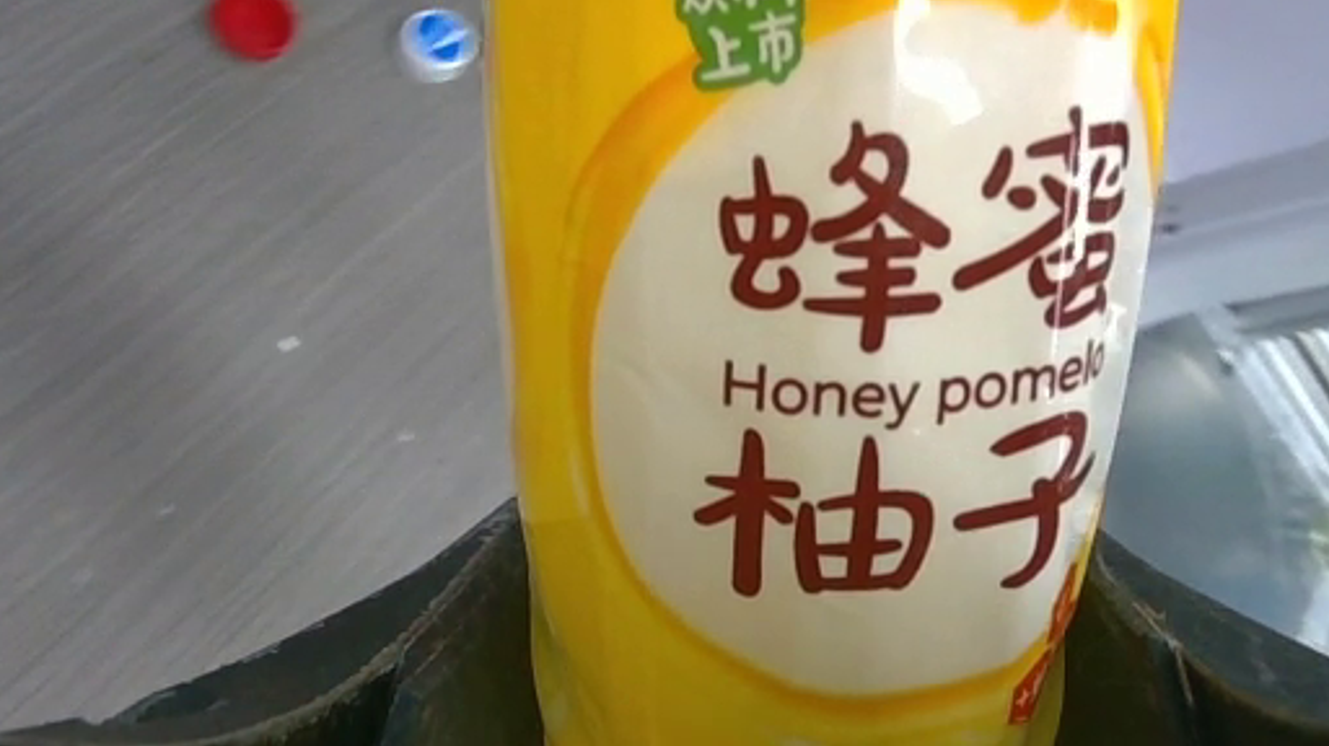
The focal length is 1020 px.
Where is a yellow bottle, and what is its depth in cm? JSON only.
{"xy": [830, 37], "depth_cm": 7.5}
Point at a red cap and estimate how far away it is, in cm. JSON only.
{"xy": [255, 22], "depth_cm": 43.5}
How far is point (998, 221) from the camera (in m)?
0.080
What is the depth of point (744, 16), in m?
0.075
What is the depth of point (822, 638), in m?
0.089
